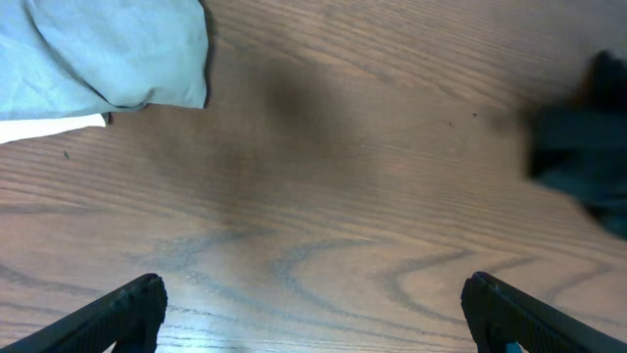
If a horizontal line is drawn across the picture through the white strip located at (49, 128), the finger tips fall below it.
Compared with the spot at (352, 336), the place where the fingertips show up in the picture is higher.
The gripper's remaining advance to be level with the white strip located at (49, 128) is 19.0 centimetres.
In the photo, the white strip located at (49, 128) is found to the left of the gripper.
